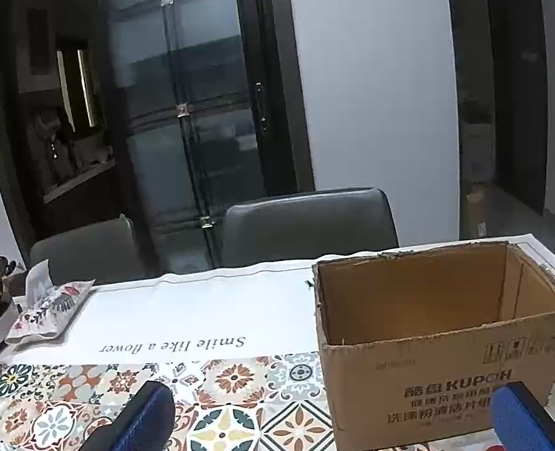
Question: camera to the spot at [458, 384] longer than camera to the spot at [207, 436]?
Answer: no

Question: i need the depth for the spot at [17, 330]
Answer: It's 64.6 centimetres away.

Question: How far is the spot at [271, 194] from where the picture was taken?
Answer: I'd estimate 165.2 centimetres.

